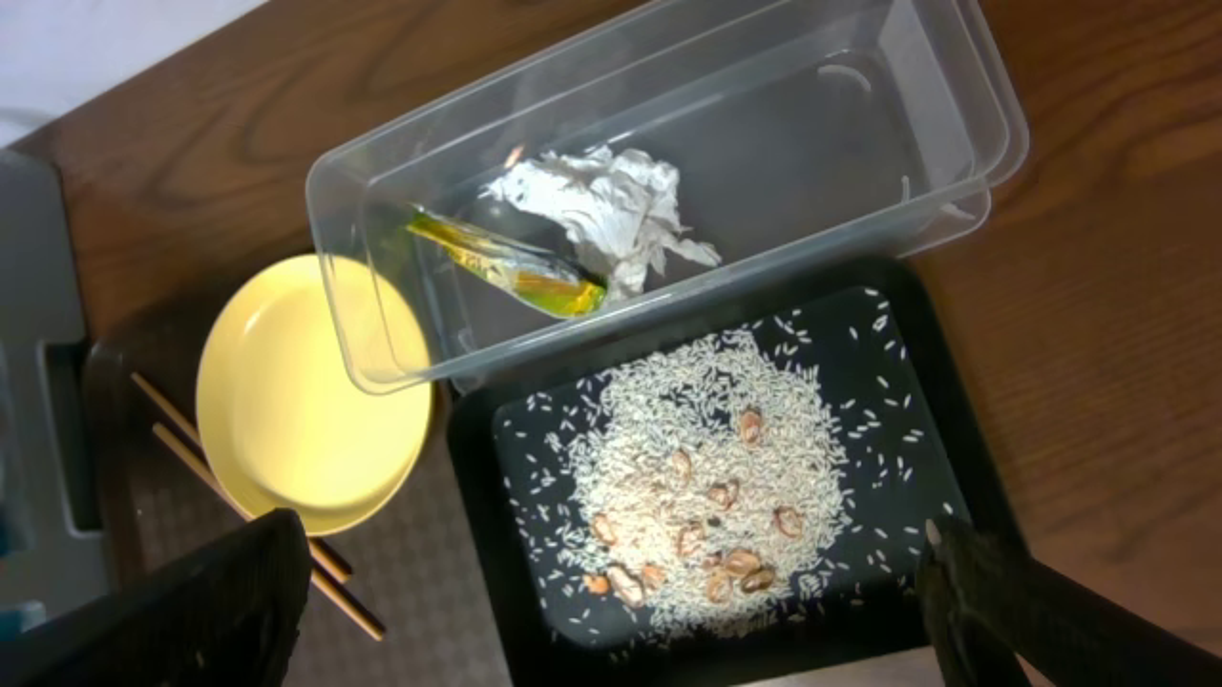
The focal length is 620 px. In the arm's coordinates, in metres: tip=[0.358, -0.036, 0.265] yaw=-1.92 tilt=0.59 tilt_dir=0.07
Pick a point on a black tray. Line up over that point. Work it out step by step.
Black tray: pixel (955, 476)
Going straight down, the gripper lands at: (730, 449)
Offset right in the image ≈ 0.116 m
Offset up in the image ≈ -0.012 m
Image right, in the arm's axes = (cos(yaw), sin(yaw)) = (cos(-1.92), sin(-1.92)) = (-0.342, -0.940)
Image up, in the arm's axes = (-sin(yaw), cos(yaw)) = (0.940, -0.342)
Move = offset right × image right + offset up × image up = 0.116 × (-0.342, -0.940) + (-0.012) × (0.940, -0.342) = (-0.051, -0.105) m
Target = tip + move = (0.358, -0.036) + (-0.051, -0.105) = (0.307, -0.141) m
Length of the move = √((-0.051)² + (-0.105)²) = 0.117 m
Lined up to begin with (within 0.02 m)? 0.117 ≥ 0.02, so no
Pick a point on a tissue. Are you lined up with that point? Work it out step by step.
Tissue: pixel (602, 207)
Going straight down, the gripper lands at: (730, 449)
Offset right in the image ≈ -0.069 m
Offset up in the image ≈ 0.139 m
Image right, in the arm's axes = (cos(yaw), sin(yaw)) = (cos(-1.92), sin(-1.92)) = (-0.342, -0.940)
Image up, in the arm's axes = (-sin(yaw), cos(yaw)) = (0.940, -0.342)
Move = offset right × image right + offset up × image up = -0.069 × (-0.342, -0.940) + 0.139 × (0.940, -0.342) = (0.154, 0.017) m
Target = tip + move = (0.358, -0.036) + (0.154, 0.017) = (0.512, -0.019) m
Length of the move = √(0.154² + 0.017²) = 0.155 m
Lined up (within 0.02 m)? 0.155 ≥ 0.02, so no
